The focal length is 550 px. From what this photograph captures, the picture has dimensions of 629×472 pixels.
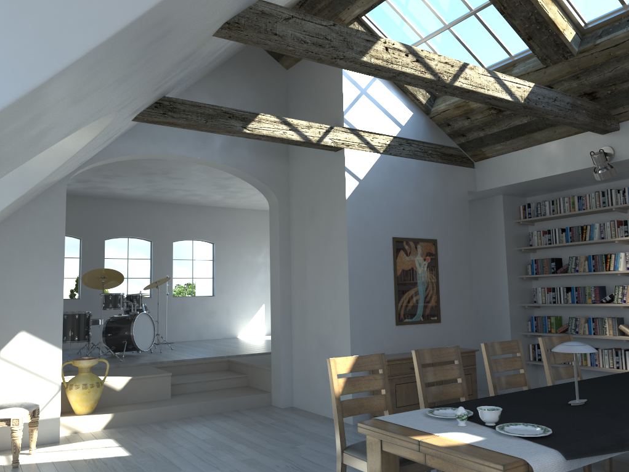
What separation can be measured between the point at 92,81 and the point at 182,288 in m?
9.97

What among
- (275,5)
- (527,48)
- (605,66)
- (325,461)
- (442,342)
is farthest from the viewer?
(442,342)

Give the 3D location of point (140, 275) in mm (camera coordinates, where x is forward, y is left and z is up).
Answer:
(11335, 3604, -811)

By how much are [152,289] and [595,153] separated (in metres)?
8.62

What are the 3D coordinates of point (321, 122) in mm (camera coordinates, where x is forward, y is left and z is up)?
(6724, -83, 1391)

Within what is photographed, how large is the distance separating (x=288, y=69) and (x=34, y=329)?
14.8 ft

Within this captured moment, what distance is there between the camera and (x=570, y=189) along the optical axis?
24.4 ft

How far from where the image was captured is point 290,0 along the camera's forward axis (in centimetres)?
535

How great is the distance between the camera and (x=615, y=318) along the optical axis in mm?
6701

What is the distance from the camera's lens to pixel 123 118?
4.40 m

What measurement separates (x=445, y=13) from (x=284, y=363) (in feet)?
15.0

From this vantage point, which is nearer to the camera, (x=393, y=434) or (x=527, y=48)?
(x=393, y=434)

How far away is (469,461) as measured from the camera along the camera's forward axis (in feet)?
7.47

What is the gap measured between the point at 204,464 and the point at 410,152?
4.30 meters

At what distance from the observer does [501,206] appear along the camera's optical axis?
7752mm

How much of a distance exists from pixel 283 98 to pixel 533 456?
6019mm

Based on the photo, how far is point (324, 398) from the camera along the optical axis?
253 inches

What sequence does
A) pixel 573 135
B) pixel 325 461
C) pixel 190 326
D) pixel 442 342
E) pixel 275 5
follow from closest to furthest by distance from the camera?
pixel 275 5, pixel 325 461, pixel 573 135, pixel 442 342, pixel 190 326

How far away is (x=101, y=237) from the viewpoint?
10881 millimetres

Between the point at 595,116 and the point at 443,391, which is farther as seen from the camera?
the point at 595,116

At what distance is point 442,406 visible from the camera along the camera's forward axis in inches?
127

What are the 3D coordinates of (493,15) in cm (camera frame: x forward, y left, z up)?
(573, -187, 231)
